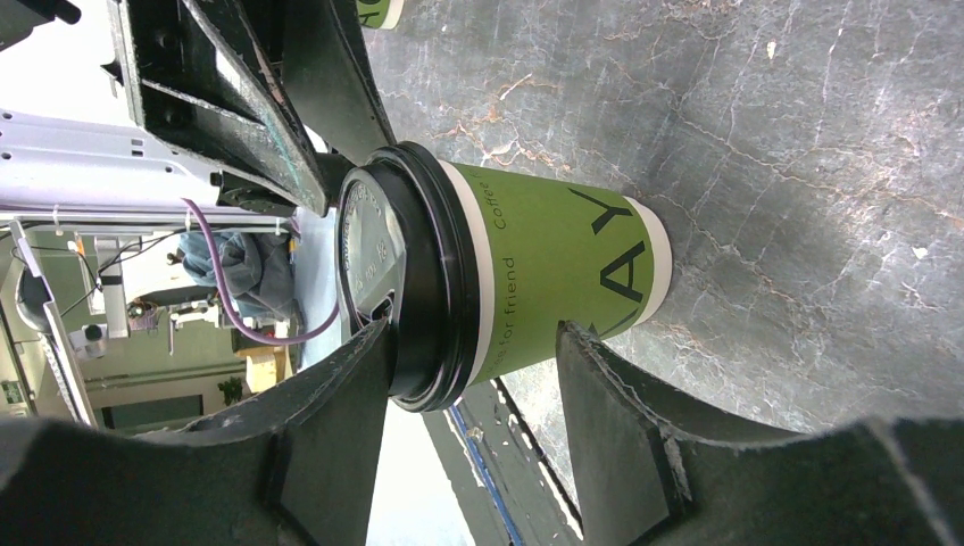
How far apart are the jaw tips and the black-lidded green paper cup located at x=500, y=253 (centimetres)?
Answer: approx. 2.5 centimeters
